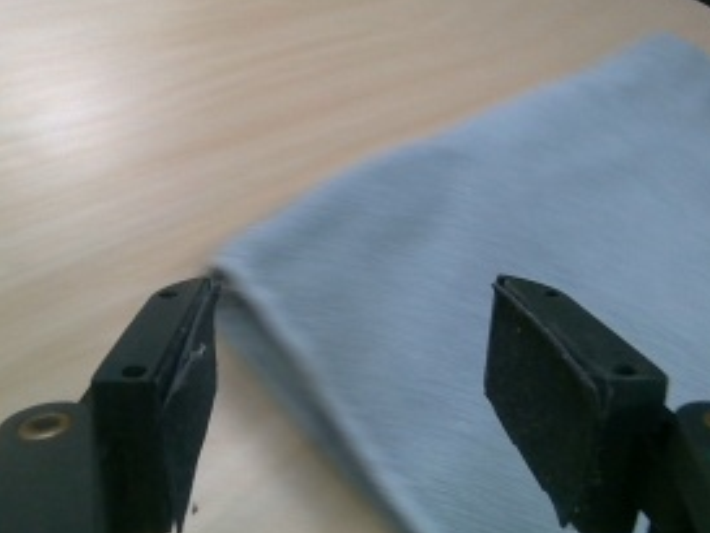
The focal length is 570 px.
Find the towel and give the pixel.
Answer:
[578, 232]

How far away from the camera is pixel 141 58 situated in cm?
28.0

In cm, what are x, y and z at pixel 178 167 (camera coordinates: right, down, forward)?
(-7.7, -4.3, 24.0)

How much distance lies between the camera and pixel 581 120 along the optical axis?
0.357 meters

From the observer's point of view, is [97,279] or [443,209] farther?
[443,209]

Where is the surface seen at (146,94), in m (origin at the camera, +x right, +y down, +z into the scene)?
(-0.100, -0.082, 0.264)

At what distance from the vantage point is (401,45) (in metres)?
0.359

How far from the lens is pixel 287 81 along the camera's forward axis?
302 millimetres

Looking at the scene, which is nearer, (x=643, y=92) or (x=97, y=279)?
(x=97, y=279)

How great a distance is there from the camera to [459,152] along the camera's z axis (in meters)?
0.300

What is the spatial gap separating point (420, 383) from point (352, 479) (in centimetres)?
4.4

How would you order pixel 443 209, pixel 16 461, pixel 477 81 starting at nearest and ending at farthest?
1. pixel 16 461
2. pixel 443 209
3. pixel 477 81

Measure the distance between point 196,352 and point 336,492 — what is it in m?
0.110

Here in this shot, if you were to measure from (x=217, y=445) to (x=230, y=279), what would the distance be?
0.063 meters

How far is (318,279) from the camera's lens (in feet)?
0.727

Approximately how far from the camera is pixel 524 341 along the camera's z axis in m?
0.093

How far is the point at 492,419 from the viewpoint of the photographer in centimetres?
20.6

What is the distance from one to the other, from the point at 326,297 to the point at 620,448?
0.494ft
